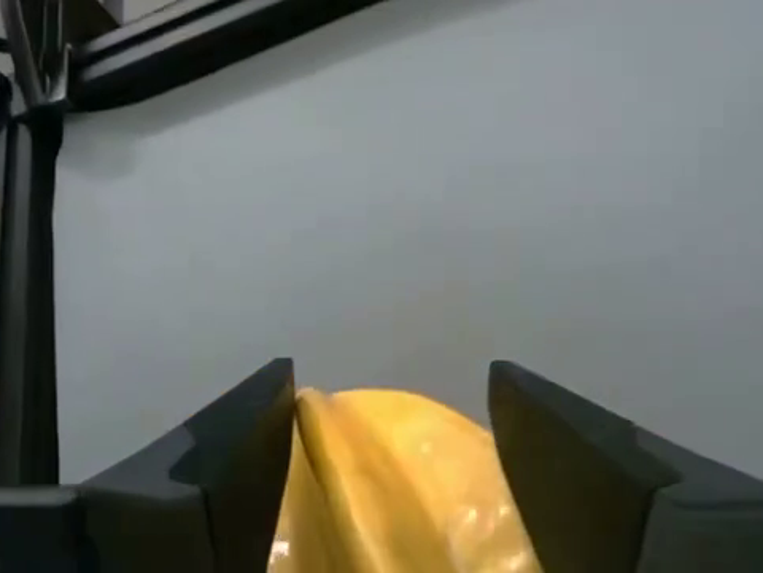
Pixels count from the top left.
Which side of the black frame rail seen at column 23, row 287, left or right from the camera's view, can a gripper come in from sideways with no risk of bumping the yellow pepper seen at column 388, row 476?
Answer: Left.
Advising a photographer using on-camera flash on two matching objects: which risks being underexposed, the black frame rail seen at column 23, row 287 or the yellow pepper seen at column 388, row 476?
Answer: The black frame rail.
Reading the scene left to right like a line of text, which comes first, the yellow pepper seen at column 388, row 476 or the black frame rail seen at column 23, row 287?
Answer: The black frame rail.
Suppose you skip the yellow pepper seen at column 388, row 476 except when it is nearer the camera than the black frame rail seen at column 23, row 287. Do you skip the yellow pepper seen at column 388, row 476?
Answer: No.
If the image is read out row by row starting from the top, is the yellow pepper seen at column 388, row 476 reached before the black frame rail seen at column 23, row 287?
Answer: No.
